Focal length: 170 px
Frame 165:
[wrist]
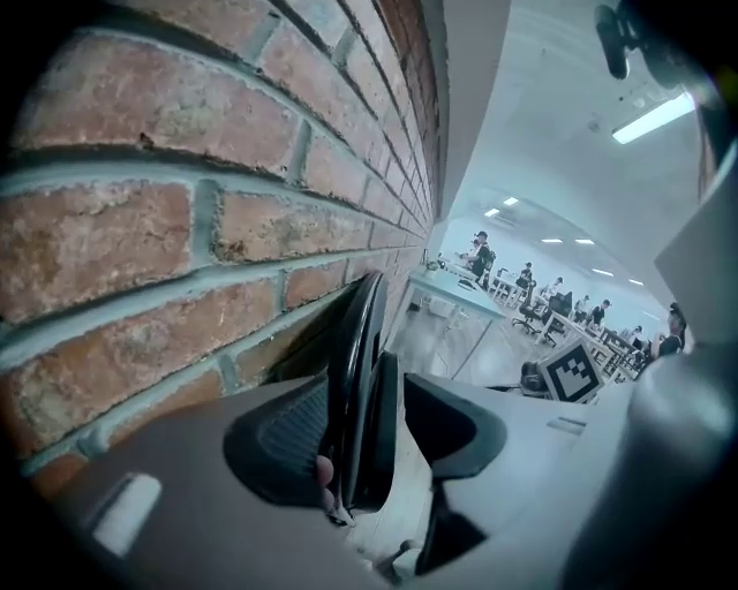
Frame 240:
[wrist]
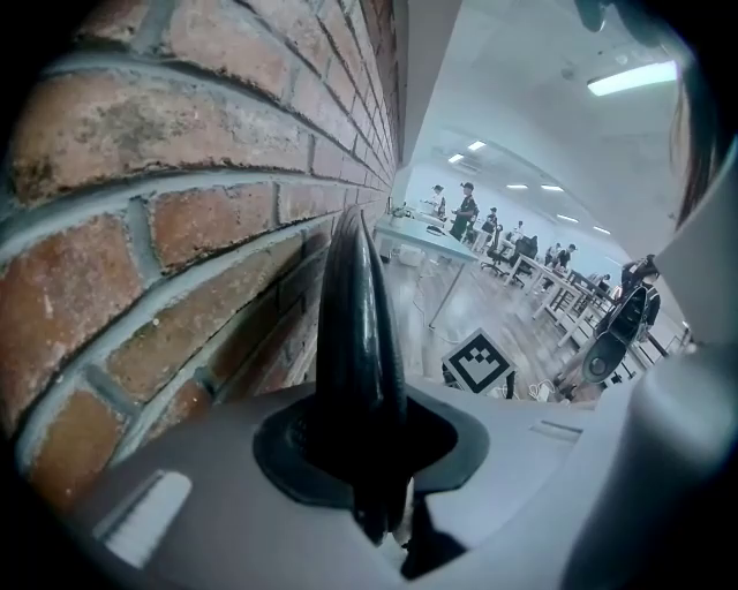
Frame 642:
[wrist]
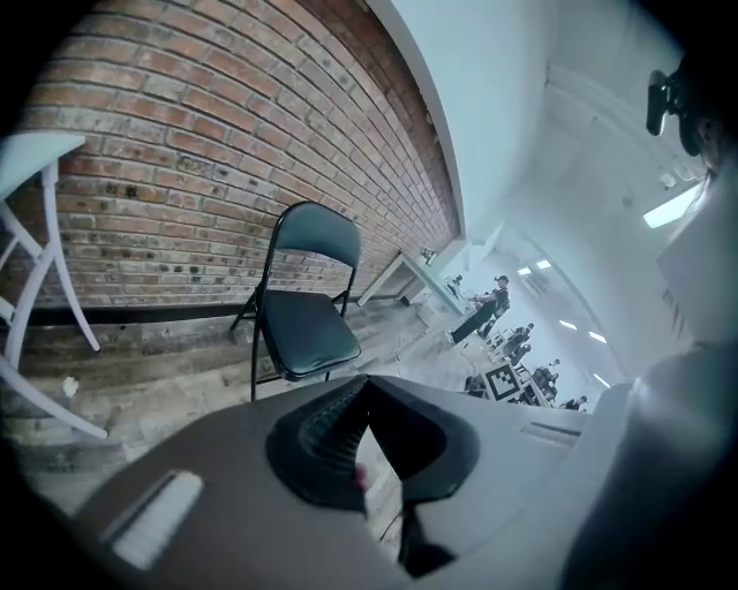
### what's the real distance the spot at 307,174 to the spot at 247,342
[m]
approx. 0.87 meters

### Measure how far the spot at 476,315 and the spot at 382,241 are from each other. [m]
approx. 2.89 meters

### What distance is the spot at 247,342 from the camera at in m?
approx. 0.80 meters

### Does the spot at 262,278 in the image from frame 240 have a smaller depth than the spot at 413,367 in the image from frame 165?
yes

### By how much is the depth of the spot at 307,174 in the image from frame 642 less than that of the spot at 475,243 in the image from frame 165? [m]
3.51 meters

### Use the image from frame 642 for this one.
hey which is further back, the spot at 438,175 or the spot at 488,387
the spot at 438,175

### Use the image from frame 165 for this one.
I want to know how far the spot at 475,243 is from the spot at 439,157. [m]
approx. 4.30 meters

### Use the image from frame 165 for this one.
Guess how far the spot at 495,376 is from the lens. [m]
approx. 1.62 meters

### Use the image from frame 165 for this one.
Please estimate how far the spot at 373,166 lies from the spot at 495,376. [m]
approx. 2.30 meters

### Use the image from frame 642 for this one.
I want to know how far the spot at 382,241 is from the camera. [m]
approx. 1.29 meters

